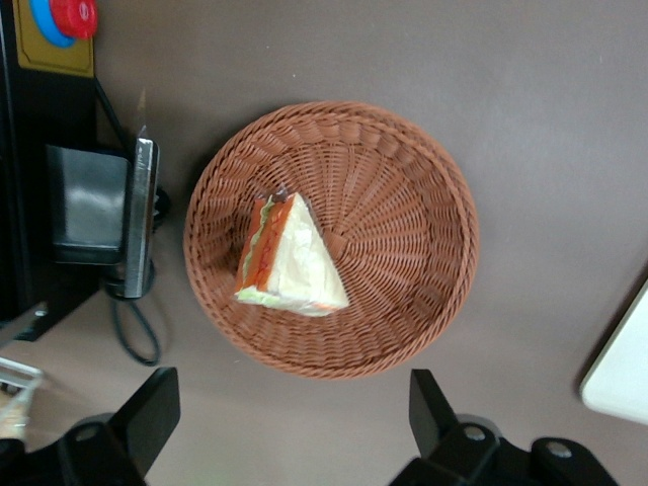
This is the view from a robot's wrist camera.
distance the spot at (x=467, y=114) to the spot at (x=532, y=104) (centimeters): 7
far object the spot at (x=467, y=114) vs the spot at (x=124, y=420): spot at (x=467, y=114)
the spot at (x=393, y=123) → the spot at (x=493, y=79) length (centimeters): 13
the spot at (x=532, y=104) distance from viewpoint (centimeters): 40
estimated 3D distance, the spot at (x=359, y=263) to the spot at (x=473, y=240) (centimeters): 12
